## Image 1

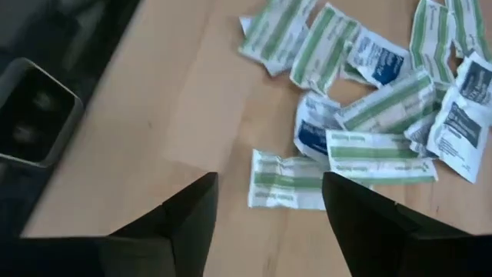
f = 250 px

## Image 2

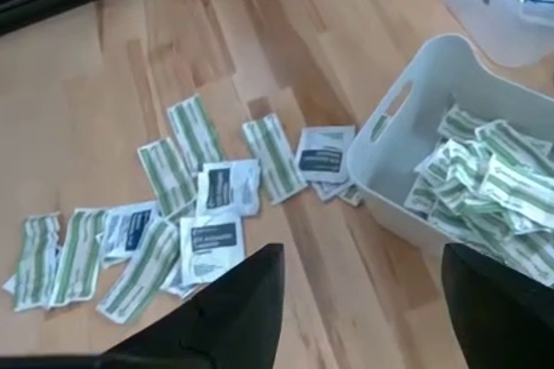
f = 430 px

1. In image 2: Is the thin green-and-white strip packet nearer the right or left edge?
Left.
